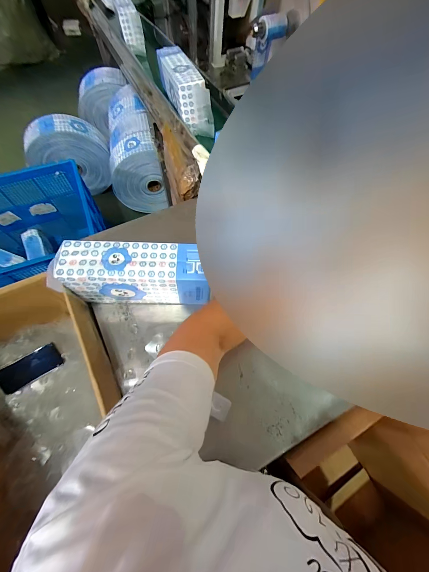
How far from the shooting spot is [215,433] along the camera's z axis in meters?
0.513

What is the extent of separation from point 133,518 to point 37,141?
1.958 meters

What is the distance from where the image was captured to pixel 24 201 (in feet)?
4.755

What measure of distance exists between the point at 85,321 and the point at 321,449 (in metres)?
0.590

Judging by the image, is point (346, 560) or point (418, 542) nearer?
point (346, 560)

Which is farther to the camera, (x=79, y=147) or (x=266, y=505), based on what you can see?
(x=79, y=147)

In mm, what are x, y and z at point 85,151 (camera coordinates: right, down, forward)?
(-883, -918, 1668)

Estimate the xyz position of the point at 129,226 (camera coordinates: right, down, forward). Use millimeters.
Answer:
(-256, -181, 738)

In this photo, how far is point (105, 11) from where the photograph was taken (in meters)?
1.744

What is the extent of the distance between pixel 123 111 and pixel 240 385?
1.757m

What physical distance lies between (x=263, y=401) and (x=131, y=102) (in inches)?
71.82

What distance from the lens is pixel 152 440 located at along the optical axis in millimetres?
190

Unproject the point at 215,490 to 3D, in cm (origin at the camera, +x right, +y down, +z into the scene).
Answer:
(0.1, 17.5, 21.0)

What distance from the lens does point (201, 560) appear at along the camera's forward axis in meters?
0.160

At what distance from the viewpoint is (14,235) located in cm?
167.1

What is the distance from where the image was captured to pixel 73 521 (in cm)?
14.8

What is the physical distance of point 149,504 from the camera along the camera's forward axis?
159 mm

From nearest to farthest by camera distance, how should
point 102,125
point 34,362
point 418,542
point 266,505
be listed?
1. point 266,505
2. point 34,362
3. point 418,542
4. point 102,125

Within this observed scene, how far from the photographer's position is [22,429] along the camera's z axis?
65.4cm

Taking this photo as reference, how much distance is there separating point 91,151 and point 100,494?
1959 mm

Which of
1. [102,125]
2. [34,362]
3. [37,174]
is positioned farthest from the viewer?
[102,125]

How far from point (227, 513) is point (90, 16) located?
290.4cm
